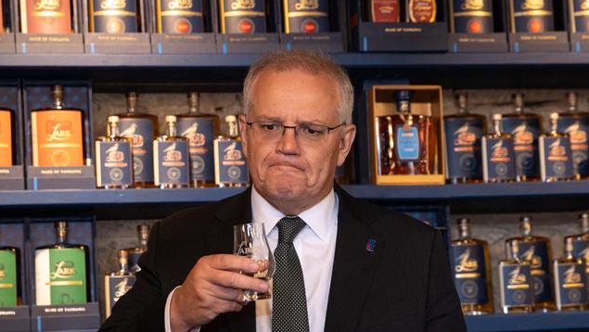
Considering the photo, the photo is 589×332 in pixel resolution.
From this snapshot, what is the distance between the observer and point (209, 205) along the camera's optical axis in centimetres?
206

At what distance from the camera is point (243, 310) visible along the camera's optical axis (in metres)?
1.89

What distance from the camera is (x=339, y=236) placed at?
1972 millimetres

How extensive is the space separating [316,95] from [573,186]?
4.07 feet

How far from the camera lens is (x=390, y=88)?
9.42ft

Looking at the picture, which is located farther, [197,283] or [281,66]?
[281,66]

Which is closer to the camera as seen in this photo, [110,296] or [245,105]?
[245,105]

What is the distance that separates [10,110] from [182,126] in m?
0.47

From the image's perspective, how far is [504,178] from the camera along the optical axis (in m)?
2.97

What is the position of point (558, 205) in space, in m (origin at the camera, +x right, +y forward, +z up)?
(0.83, 3.25, -0.12)

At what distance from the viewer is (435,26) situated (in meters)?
2.88

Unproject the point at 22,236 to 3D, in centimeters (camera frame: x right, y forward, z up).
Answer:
(-75, 284, -19)

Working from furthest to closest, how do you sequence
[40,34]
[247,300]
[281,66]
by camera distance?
1. [40,34]
2. [281,66]
3. [247,300]

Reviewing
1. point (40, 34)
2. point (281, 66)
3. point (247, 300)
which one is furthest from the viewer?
point (40, 34)

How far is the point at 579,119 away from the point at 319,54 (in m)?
1.34

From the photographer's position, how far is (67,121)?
2.81m

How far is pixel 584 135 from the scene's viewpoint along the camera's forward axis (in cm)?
309

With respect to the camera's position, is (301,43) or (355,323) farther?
(301,43)

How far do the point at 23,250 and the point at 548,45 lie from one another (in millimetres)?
1575

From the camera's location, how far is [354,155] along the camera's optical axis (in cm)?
301

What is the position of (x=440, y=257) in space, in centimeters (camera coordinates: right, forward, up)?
(28, 201, -18)

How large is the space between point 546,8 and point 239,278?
1777 millimetres

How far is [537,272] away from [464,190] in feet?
1.30
